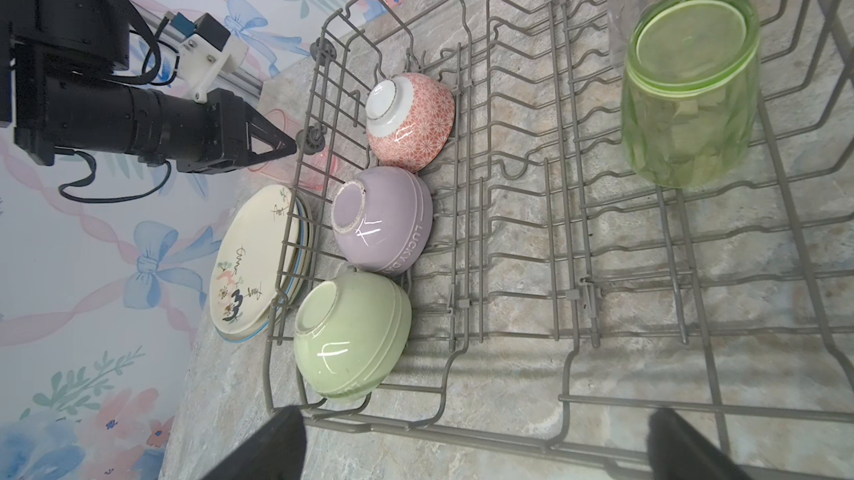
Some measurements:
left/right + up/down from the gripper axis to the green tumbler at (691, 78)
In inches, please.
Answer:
4.5 in right / 2.7 in up.
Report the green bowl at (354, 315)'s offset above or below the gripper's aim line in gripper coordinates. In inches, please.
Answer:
4.4 in down.
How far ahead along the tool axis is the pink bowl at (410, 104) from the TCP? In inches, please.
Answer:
~12.8 in.
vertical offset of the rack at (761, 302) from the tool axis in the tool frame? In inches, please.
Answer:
2.0 in down.
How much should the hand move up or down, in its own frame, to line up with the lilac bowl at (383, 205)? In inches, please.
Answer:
1.9 in down.
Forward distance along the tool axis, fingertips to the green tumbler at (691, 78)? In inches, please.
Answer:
~5.2 in.
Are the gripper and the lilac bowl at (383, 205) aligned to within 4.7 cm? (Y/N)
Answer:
N.
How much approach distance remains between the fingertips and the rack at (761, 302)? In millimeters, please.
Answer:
~113 mm.
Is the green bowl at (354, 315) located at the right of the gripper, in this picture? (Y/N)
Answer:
N.
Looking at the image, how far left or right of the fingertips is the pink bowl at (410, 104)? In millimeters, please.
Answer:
65 mm left.
